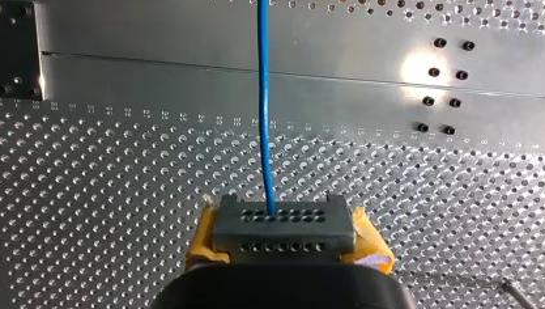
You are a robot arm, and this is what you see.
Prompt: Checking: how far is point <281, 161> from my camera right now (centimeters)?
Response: It's roughly 45 cm from the lens.

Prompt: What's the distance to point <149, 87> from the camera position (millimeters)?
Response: Estimated at 430 mm.

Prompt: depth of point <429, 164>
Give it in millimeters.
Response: It's about 453 mm away.

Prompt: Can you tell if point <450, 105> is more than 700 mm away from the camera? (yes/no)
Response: No

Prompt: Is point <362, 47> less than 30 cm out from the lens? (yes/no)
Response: No

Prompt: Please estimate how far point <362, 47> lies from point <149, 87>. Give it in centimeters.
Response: I'd say 23 cm.

